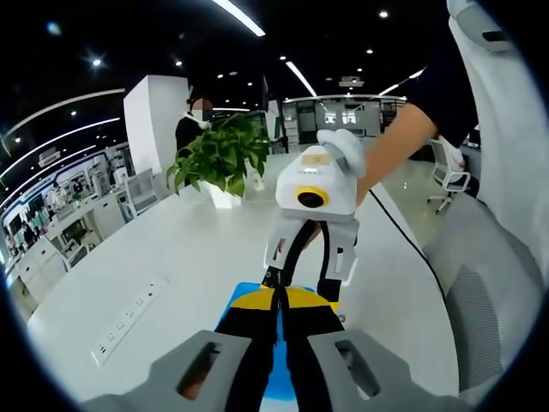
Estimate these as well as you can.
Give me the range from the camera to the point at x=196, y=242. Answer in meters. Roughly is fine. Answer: The depth is 0.49m.
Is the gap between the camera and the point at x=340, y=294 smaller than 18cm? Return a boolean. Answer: False
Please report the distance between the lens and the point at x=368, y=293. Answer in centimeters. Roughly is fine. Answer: Depth: 26cm.
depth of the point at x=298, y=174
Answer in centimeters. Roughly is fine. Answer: Around 14cm.
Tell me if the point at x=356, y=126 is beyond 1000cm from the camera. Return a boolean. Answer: False
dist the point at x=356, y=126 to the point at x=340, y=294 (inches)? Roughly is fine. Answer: That's roughly 237in.
